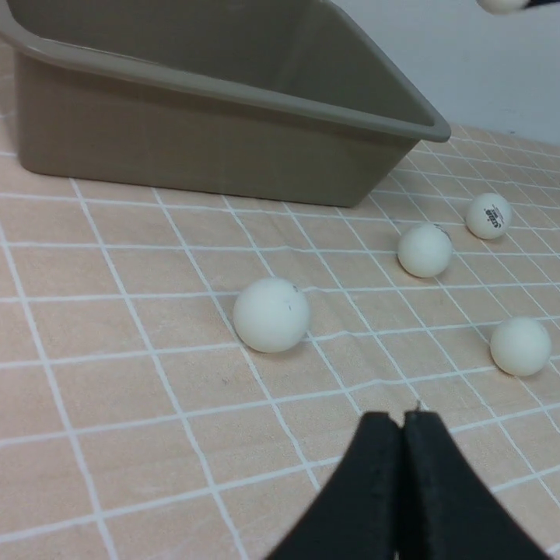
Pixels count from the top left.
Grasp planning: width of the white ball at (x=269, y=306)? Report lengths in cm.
Close to 3.8 centimeters.

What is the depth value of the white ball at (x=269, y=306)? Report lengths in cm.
Approximately 34.6 centimeters.

